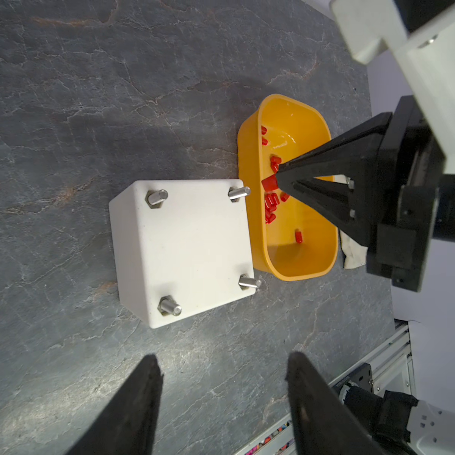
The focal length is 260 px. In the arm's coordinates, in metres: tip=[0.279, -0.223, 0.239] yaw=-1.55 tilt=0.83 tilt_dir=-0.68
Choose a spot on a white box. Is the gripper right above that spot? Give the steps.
White box: pixel (182, 248)
Where the gripper would land: (101, 299)
Error right in the picture ≈ 0.038 m
Error up in the picture ≈ 0.046 m
Picture right, in the arm's axes = (cos(yaw), sin(yaw)) = (cos(-1.55), sin(-1.55)) = (0.021, -1.000)
Picture up, in the arm's axes = (-sin(yaw), cos(yaw)) = (1.000, 0.021)
Move = error right × picture right + error up × picture up = 0.038 × (0.021, -1.000) + 0.046 × (1.000, 0.021) = (0.047, -0.037) m
Target = tip + move = (0.279, -0.223) + (0.047, -0.037) = (0.326, -0.260) m
Distance to move = √(0.047² + (-0.037)²) = 0.060 m
Lined up (within 0.02 m)? 0.060 ≥ 0.02, so no
